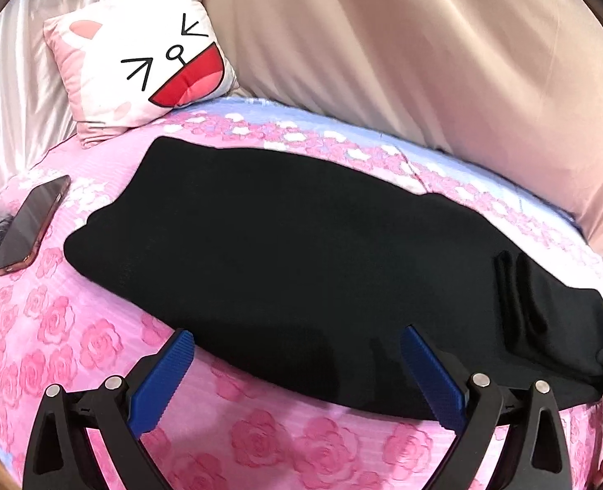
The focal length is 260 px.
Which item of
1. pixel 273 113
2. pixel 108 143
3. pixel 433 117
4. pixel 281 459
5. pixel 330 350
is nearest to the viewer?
pixel 281 459

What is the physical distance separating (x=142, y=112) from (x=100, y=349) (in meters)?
0.44

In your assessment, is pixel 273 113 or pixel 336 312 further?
pixel 273 113

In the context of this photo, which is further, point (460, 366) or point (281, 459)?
point (281, 459)

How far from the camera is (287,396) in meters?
0.12

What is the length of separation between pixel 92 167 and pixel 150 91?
0.20m

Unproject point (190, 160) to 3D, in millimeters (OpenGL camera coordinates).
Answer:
(-106, 82, -219)

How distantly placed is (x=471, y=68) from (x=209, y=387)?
51.2 centimetres

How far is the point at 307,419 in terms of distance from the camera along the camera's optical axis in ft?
0.37

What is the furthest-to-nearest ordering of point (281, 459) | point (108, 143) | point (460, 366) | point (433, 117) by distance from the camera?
point (433, 117) → point (108, 143) → point (281, 459) → point (460, 366)

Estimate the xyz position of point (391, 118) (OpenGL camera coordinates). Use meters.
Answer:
(0.180, 0.254, -0.443)

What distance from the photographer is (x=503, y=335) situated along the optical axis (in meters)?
0.15

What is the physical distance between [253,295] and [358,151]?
1.066ft

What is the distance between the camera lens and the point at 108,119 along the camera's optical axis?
32.2 cm

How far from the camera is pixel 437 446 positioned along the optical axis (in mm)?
100

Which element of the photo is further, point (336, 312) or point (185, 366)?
point (336, 312)

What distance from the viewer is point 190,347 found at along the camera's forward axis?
104 mm

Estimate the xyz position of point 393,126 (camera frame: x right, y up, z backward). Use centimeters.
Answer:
(18.7, 24.3, -45.5)

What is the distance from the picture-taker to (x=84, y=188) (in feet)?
0.73

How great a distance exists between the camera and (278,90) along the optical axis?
48.0cm

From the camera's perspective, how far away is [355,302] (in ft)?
0.48

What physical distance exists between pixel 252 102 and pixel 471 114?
0.46 meters

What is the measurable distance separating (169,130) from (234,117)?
0.422 ft
